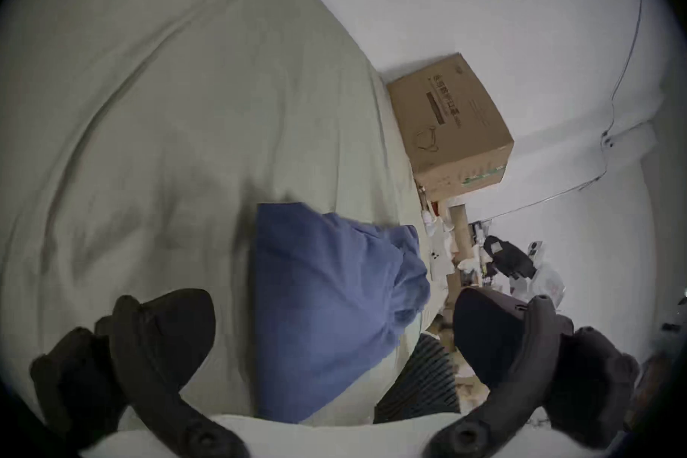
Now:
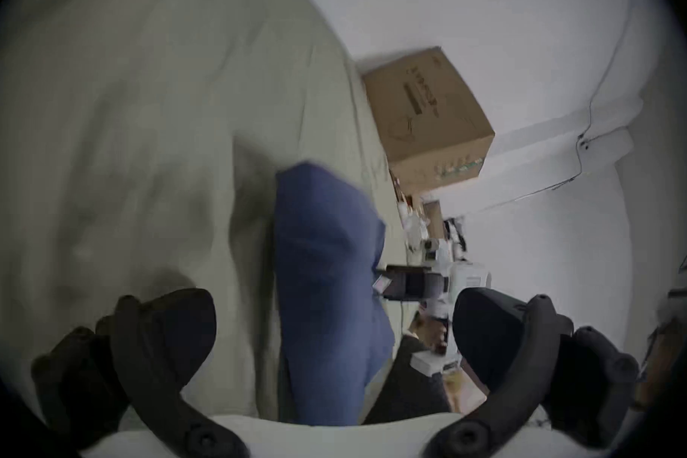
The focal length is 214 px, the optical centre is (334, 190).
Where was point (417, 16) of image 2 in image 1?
[436, 26]
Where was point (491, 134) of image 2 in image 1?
[511, 141]
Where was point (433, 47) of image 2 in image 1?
[454, 54]
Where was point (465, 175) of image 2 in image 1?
[489, 181]
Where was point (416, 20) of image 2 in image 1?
[435, 30]
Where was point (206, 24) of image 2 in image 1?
[259, 90]
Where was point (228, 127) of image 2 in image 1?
[289, 177]
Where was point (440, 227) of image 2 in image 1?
[466, 231]
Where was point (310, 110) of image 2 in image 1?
[342, 144]
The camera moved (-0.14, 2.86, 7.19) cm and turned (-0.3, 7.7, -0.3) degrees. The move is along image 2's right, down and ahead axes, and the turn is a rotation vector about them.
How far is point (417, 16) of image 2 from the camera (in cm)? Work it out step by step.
In image 1: (436, 26)
Lens distortion: too large to triangulate
Estimated depth ≈ 74.8 cm
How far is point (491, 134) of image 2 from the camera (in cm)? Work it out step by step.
In image 1: (511, 141)
Lens distortion: too large to triangulate
Estimated depth ≈ 70.9 cm
